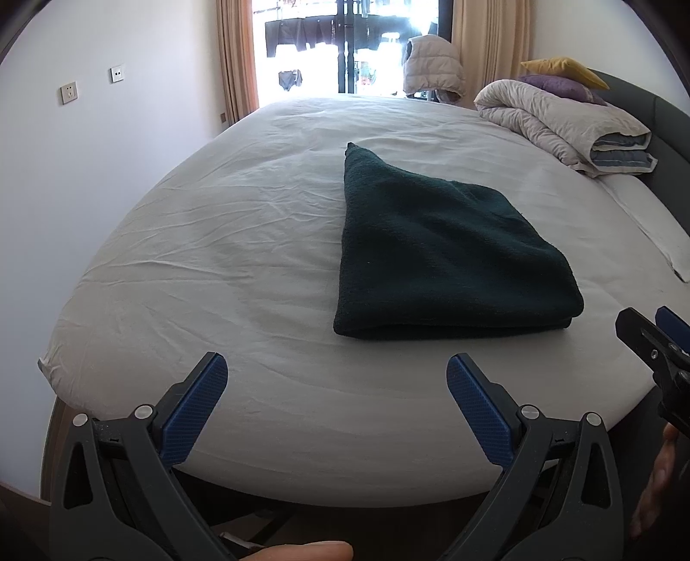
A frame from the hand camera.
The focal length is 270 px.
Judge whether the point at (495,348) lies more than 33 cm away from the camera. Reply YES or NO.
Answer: NO.
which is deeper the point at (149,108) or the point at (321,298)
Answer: point at (149,108)
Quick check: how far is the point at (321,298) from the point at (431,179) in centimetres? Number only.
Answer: 18.8
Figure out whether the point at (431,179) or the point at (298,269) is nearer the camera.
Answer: point at (298,269)
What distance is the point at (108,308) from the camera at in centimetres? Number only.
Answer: 19.5
